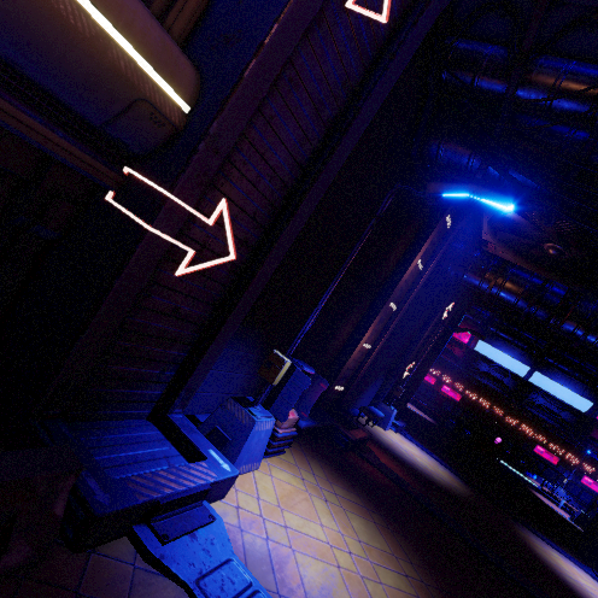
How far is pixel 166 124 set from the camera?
4201 mm

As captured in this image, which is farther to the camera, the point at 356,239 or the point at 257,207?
the point at 356,239

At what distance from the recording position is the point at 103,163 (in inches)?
167

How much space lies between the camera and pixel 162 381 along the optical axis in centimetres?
593

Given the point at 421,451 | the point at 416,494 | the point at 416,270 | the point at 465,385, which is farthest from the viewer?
the point at 465,385

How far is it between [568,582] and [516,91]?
15.1 metres

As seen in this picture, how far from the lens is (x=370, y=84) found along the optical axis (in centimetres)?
606

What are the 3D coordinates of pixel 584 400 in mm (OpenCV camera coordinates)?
(22958, 8241, 30665)

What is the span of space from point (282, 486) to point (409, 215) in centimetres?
770

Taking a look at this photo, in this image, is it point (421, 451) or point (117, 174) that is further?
point (421, 451)

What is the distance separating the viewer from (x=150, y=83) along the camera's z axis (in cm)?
387

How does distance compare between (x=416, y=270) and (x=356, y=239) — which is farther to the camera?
(x=416, y=270)

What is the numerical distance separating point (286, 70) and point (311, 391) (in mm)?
6123

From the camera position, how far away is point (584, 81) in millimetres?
6268

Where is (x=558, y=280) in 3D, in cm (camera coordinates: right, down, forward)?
(867, -61, 1284)

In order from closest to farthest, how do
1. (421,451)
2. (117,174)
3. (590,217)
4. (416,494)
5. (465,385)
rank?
(117,174) < (590,217) < (416,494) < (421,451) < (465,385)

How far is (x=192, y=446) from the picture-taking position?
18.8ft

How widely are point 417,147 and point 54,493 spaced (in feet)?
28.4

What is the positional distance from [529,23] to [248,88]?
4.97 meters

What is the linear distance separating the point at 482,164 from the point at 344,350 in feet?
21.1

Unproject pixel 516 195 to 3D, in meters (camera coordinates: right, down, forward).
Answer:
(4.49, -2.12, 8.01)

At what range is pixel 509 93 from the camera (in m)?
6.82

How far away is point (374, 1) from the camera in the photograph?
5.43m
